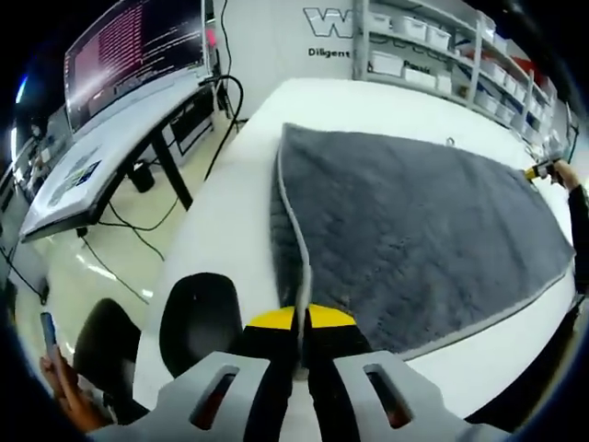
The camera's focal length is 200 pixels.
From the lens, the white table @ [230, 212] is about 0.194 metres away.
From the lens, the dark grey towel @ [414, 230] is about 0.165 metres away.
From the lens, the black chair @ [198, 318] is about 0.098 metres away.
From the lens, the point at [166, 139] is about 1.496 metres away.
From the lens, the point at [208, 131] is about 2.151 metres away.
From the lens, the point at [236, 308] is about 0.117 metres away.
